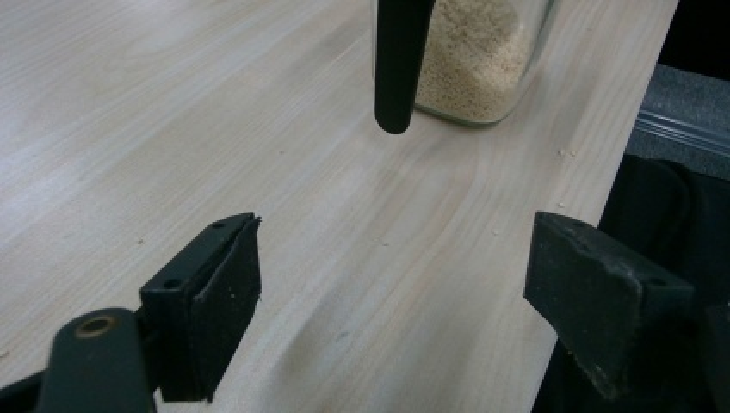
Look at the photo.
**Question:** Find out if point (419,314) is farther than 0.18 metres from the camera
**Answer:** no

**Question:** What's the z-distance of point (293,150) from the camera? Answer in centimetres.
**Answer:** 17.2 centimetres

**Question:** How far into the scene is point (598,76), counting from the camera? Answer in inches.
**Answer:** 7.8 inches

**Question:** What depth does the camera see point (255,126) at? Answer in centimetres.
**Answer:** 18.2 centimetres

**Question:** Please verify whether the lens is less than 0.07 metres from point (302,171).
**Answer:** no

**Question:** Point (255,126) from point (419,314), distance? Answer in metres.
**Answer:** 0.118 metres

